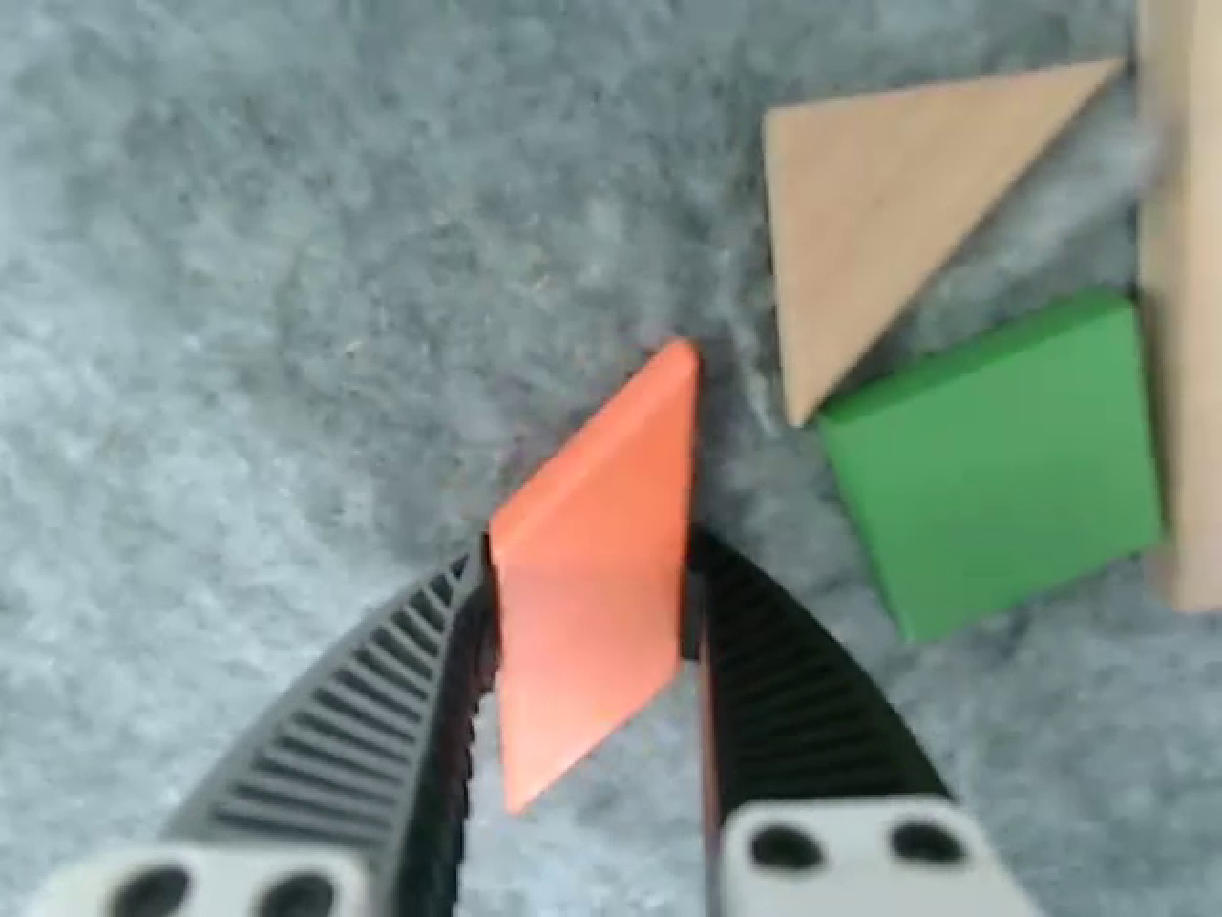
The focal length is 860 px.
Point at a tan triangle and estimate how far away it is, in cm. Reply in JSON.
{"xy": [883, 182], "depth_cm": 9.0}
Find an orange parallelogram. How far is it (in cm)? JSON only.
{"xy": [596, 554], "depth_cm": 10.7}
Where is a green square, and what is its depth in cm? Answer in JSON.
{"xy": [997, 459], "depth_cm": 10.4}
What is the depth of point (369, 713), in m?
0.090
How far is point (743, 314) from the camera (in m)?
0.105
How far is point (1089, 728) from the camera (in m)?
0.136
